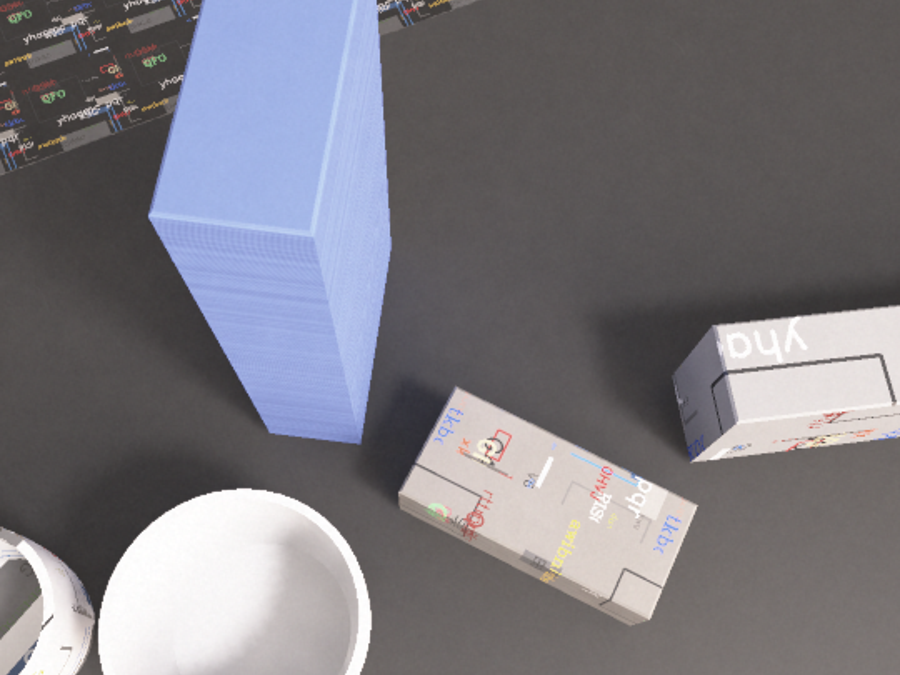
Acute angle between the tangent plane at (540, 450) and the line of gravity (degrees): 90
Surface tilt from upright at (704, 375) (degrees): 0
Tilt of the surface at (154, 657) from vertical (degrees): 10
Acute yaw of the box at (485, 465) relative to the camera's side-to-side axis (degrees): 27
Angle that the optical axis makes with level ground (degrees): 68
